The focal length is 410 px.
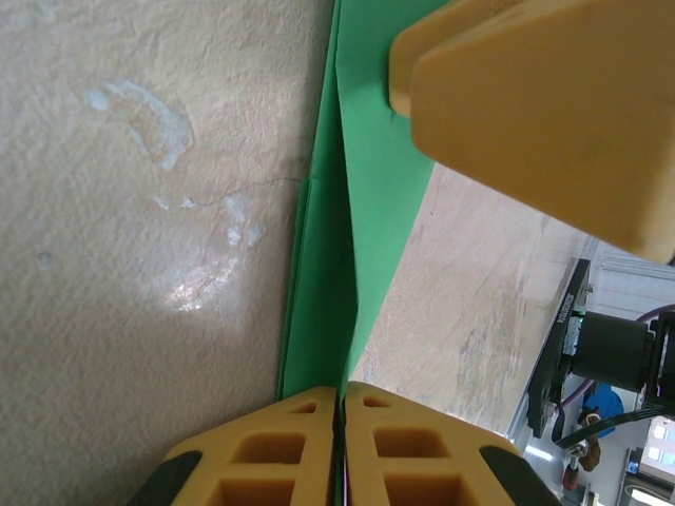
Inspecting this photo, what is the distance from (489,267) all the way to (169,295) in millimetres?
163

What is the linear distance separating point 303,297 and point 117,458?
0.138ft

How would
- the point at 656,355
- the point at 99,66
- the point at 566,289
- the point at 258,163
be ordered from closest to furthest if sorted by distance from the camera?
the point at 99,66, the point at 258,163, the point at 656,355, the point at 566,289

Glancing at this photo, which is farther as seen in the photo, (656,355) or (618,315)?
(618,315)

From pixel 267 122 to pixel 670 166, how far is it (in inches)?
2.32

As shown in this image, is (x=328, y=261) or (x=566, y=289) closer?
(x=328, y=261)

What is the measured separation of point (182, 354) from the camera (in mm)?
68

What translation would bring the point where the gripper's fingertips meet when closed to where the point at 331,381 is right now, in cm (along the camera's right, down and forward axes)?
(-0.1, -0.4, 0.2)

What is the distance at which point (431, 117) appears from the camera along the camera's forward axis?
2.52 inches

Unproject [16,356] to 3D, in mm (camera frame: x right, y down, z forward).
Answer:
(-38, 13, 49)

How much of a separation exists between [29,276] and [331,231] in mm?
55

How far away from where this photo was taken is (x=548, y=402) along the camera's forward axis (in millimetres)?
355

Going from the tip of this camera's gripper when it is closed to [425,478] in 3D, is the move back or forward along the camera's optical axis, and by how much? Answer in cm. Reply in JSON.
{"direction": "back", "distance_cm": 3.5}

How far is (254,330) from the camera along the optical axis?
8.0cm

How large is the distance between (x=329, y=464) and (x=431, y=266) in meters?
0.090

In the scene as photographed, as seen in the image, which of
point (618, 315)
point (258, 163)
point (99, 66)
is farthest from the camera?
point (618, 315)

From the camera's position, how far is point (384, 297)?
11.6cm

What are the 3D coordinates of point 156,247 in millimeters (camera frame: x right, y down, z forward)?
(-26, 0, 61)

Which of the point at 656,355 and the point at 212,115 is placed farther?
the point at 656,355

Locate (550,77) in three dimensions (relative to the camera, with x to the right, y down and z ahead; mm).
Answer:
(27, -22, 51)

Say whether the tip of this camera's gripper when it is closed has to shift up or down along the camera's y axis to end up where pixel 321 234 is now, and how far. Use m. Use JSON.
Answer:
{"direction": "up", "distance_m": 0.038}

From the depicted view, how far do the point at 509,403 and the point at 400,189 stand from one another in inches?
9.23

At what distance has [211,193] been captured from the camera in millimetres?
67

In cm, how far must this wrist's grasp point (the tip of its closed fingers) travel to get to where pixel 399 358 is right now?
4.3

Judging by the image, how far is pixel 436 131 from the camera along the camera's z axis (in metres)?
0.065

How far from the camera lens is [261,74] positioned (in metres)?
0.071

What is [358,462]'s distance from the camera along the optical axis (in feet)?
0.199
